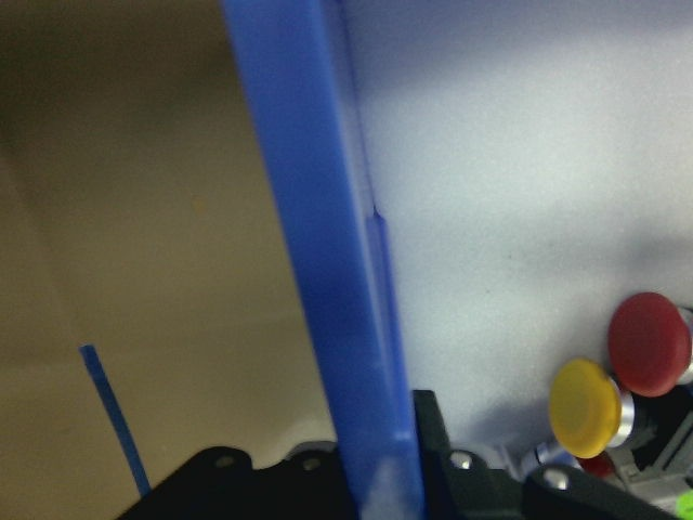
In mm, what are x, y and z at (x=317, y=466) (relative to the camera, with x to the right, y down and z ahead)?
(-8, 47, 113)

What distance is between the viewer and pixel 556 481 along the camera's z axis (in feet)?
0.338

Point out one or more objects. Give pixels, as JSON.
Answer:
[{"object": "yellow cap", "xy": [586, 407]}, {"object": "blue wall", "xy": [324, 272]}, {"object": "red cap", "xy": [651, 342]}]

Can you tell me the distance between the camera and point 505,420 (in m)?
0.297

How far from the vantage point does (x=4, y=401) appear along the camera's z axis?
30.4 cm

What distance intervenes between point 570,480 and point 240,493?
68 mm

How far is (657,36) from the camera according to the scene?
0.739 feet

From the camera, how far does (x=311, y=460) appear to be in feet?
0.376

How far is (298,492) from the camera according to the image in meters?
0.103

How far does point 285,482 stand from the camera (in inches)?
4.14

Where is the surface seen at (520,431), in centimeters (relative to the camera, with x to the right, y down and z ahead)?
(10.1, 10.2, 29.8)

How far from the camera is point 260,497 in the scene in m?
0.102
